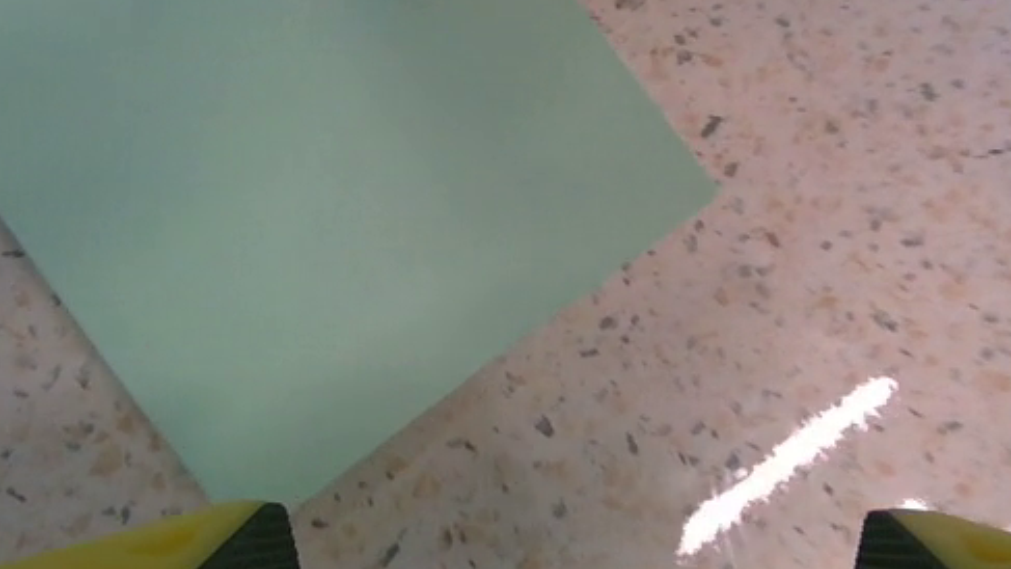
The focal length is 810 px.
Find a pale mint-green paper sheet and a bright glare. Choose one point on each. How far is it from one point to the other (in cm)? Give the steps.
Pale mint-green paper sheet: pixel (308, 154), depth ≈ 13.4 cm
Bright glare: pixel (821, 435), depth ≈ 15.1 cm
Offset across the image ≈ 10.4 cm
Depth offset = 15.1 - 13.4 = 1.7 cm
Straight-line distance = √(offset across the image² + depth offset²) = √(10.4² + 1.7²) = 10.5 cm
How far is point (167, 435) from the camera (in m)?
0.131
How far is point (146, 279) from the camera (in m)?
0.132
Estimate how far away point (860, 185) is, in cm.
16.0
